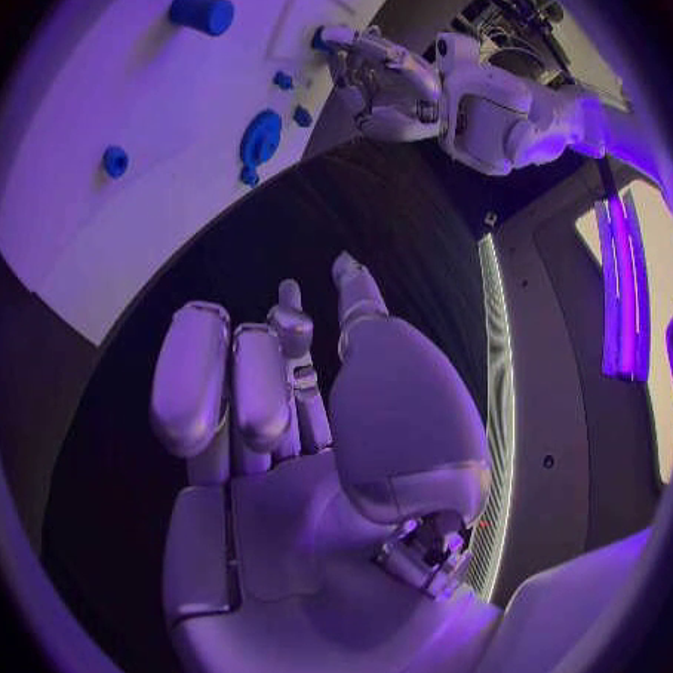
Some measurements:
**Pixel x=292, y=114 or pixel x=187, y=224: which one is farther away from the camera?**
Pixel x=292, y=114

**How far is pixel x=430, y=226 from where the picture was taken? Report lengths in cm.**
About 140.0 cm

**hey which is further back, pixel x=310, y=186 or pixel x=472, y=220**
Pixel x=472, y=220

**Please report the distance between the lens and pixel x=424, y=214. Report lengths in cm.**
About 140.5 cm

